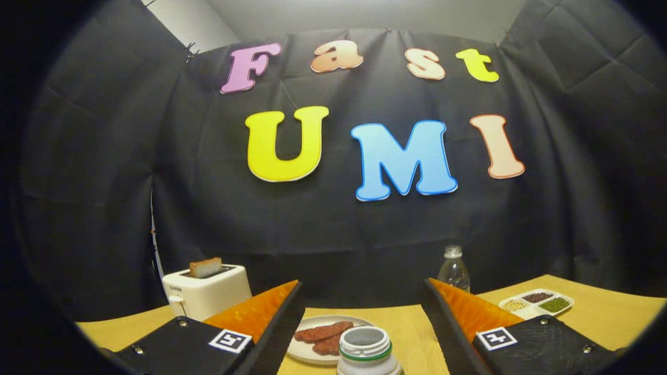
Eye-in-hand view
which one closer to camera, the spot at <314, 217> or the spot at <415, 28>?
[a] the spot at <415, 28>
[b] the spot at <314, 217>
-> b
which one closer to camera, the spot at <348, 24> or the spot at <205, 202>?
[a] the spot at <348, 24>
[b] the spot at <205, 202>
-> b
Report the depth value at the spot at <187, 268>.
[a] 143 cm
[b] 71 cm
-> b
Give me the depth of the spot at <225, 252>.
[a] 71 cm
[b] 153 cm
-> a
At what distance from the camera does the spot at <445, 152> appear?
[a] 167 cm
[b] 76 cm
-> b
